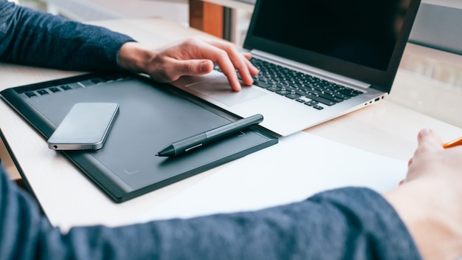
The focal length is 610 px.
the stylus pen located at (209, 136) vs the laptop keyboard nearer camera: the stylus pen
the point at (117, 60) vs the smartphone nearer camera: the smartphone
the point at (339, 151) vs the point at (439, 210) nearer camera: the point at (439, 210)
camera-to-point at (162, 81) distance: 36.3 inches
